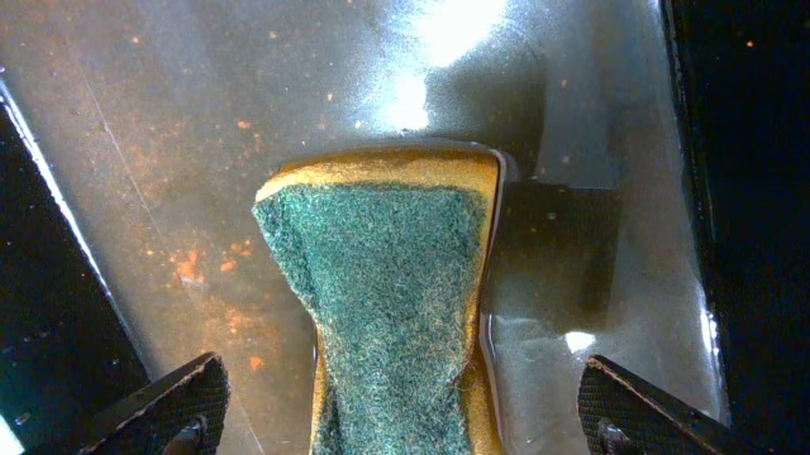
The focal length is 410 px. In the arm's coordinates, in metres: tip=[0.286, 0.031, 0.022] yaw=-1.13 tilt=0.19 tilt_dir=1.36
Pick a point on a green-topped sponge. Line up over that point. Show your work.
Green-topped sponge: pixel (394, 278)
Going straight down, the gripper lands at: (400, 374)
Offset right in the image ~ -0.002 m
Offset up in the image ~ 0.024 m
Image right, in the arm's axes = (cos(yaw), sin(yaw)) = (cos(-1.13), sin(-1.13)) = (0.427, -0.904)
Image up, in the arm's axes = (-sin(yaw), cos(yaw)) = (0.904, 0.427)
Move = offset right * image right + offset up * image up = -0.002 * (0.427, -0.904) + 0.024 * (0.904, 0.427) = (0.021, 0.012) m
Goal = tip + move = (0.286, 0.031) + (0.021, 0.012) = (0.307, 0.043) m
Distance to move = sqrt(0.021**2 + 0.012**2) = 0.024 m
Lined up before the move (within 0.02 m)? 0.024 >= 0.02, so no
